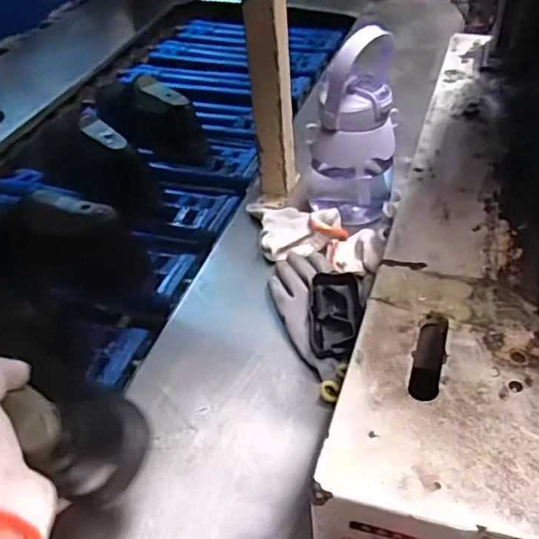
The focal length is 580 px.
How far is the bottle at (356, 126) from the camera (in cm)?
71.8
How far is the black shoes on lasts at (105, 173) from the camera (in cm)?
84.8
